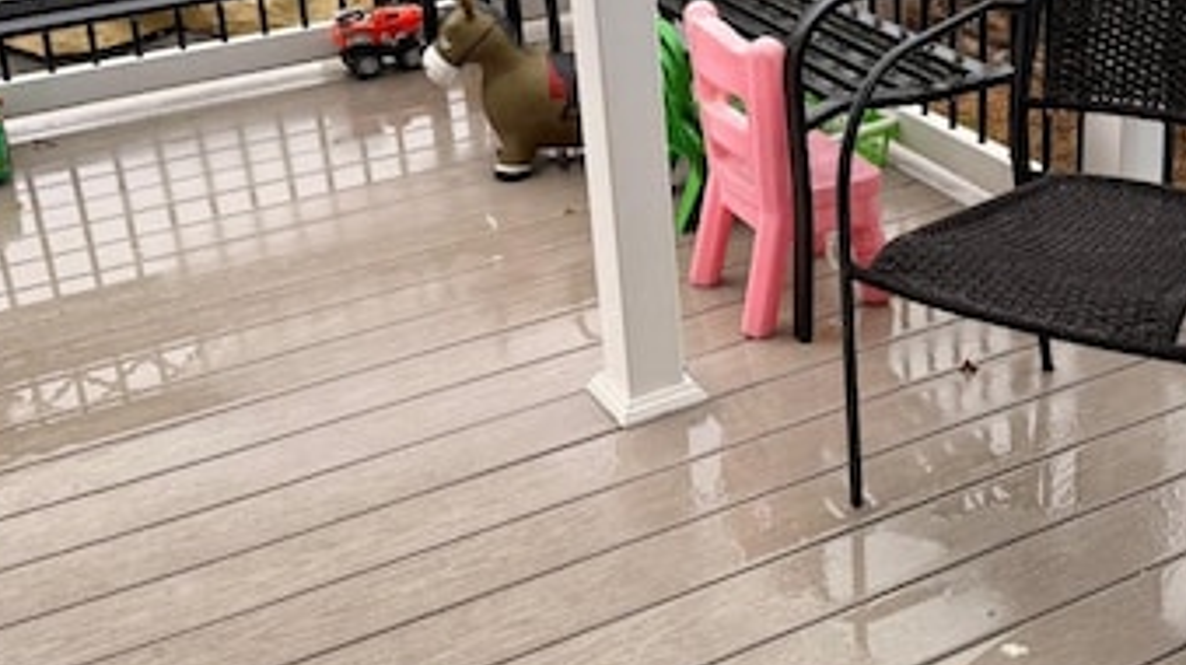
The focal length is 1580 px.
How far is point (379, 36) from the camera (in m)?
4.379
